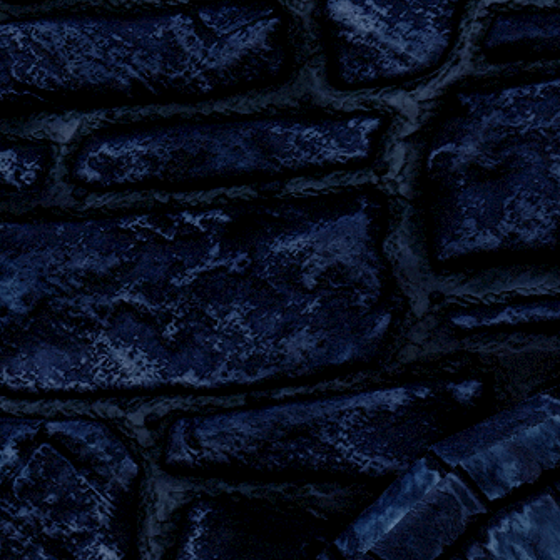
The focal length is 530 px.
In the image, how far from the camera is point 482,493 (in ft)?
3.51

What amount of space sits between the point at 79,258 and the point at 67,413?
374 mm

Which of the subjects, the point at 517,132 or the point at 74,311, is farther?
the point at 517,132

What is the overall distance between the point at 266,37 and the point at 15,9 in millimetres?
655

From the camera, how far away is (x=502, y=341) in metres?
1.26

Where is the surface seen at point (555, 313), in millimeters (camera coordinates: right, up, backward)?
(600, -86, -1282)

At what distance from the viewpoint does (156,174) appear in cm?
133

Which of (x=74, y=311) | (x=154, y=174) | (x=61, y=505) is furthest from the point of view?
(x=154, y=174)

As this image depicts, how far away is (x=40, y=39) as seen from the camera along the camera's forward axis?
141 centimetres

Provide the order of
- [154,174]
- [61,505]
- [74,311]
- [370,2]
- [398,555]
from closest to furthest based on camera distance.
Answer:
[398,555], [61,505], [74,311], [154,174], [370,2]

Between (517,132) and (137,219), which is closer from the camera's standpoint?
(137,219)

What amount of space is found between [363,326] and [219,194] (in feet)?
1.52

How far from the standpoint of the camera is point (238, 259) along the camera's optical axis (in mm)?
1280

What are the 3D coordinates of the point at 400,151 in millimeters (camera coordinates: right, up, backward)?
(270, 289, -1372)

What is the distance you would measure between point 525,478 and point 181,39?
4.21 feet

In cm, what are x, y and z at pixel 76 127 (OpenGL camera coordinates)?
(-51, 37, -135)

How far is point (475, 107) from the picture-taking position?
1.41 meters

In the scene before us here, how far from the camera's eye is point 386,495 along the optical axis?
1119mm

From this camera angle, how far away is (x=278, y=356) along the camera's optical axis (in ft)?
4.01

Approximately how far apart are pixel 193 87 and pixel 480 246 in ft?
2.57

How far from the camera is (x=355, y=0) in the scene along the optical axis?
1.48m

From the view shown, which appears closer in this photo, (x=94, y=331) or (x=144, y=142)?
(x=94, y=331)

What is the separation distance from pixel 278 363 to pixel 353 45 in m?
0.80
